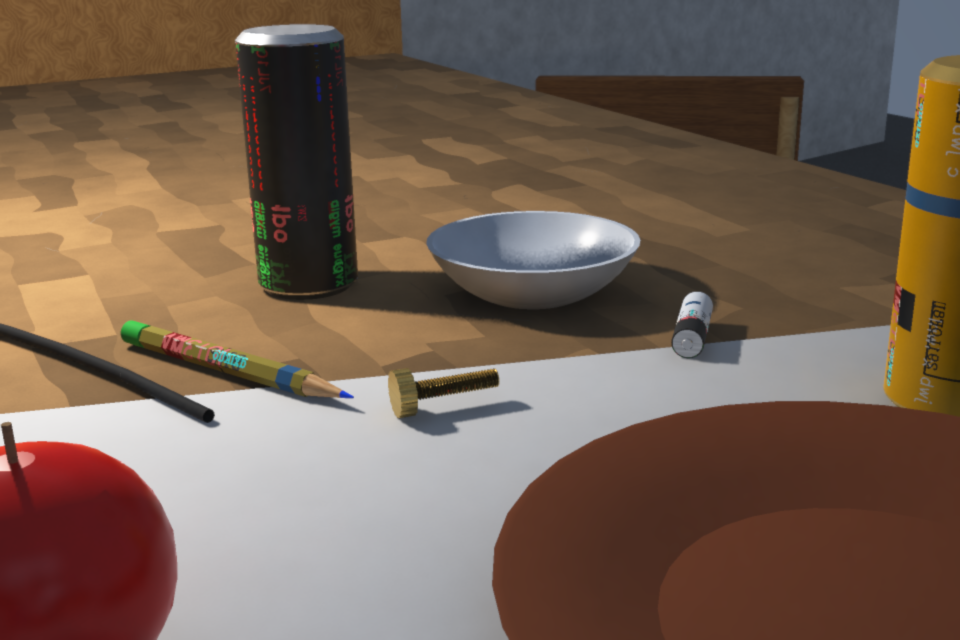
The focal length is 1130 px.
distance from the can at (298, 159) to the spot at (494, 576): 305 millimeters
measured depth of the bolt at (412, 390): 439 millimeters
the bowl at (533, 252) depth value: 621 millimeters
Euclidean distance the bolt at (412, 390) to the battery at (692, 325): 136 millimeters
